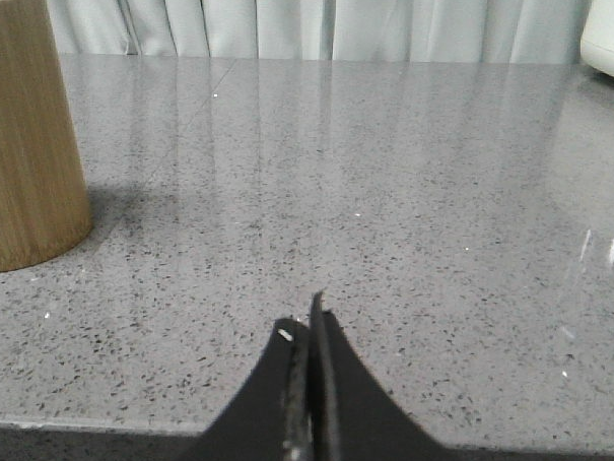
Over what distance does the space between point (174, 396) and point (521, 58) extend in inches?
27.88

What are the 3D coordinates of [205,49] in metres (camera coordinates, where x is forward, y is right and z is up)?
(0.725, -0.148, 0.265)

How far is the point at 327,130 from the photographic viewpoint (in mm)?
461

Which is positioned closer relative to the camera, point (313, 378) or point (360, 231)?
point (313, 378)

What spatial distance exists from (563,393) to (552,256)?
10.5 centimetres

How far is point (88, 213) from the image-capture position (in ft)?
0.96

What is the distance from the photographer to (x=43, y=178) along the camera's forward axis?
0.818 feet

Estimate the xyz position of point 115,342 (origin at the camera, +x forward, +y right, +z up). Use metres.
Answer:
(0.216, -0.082, -0.048)

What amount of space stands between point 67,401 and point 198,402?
4.9cm

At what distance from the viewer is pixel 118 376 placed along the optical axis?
19.9cm

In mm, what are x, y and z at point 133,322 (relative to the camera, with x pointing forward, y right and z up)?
(227, -79, -42)

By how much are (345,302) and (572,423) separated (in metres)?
0.10

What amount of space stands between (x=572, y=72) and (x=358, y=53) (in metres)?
0.29

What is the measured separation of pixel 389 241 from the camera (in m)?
0.29

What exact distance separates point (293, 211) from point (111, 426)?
0.17 m

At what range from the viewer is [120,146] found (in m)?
0.41

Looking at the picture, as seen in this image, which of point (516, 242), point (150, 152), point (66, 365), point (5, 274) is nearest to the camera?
point (66, 365)

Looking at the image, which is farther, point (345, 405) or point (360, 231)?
point (360, 231)

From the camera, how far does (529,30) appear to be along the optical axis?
0.70m

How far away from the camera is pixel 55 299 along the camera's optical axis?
24.0 cm

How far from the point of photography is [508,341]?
0.730ft

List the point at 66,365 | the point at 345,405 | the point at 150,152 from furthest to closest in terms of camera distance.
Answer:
1. the point at 150,152
2. the point at 66,365
3. the point at 345,405

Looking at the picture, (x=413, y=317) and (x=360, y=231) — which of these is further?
(x=360, y=231)
